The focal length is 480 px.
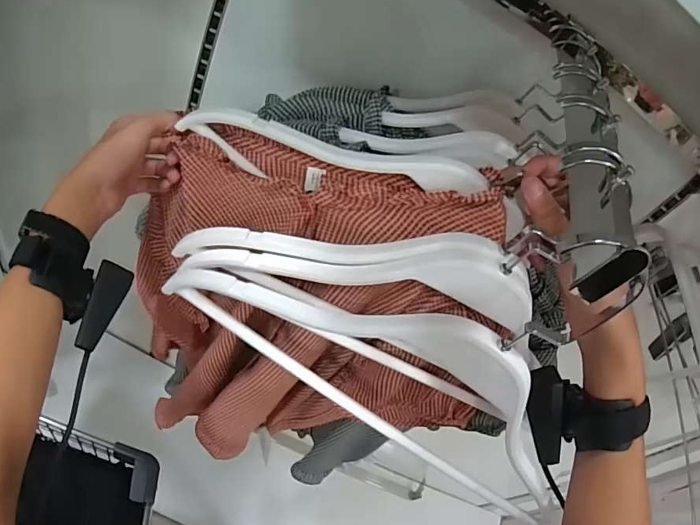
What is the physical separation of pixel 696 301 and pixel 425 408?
0.989ft

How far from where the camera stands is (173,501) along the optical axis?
103.5cm

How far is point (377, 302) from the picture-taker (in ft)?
1.385

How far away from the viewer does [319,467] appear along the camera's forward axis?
72.1 cm

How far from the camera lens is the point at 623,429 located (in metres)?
0.269

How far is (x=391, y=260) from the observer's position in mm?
307

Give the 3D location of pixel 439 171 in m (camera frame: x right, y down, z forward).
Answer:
(0.062, -0.064, 0.329)

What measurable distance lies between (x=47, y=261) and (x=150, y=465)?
0.355 meters

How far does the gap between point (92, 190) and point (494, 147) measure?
313mm

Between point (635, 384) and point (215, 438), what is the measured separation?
542mm

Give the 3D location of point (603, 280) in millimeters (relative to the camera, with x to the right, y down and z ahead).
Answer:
(107, 5, 183)

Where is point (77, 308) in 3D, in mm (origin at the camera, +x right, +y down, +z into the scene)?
(-196, 28, 306)

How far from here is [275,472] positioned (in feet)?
3.708

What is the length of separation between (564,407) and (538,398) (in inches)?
0.83

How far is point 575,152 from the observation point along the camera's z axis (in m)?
0.233

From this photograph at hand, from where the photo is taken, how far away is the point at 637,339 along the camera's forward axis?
277 millimetres

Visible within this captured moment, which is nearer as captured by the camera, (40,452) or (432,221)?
(432,221)

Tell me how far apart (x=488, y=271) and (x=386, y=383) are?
22.1 centimetres

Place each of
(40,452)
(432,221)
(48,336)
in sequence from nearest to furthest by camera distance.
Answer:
(48,336) → (432,221) → (40,452)

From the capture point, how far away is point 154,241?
1.488 ft

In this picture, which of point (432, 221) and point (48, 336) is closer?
point (48, 336)

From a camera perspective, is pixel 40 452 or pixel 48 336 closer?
pixel 48 336

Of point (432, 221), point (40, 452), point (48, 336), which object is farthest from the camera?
point (40, 452)
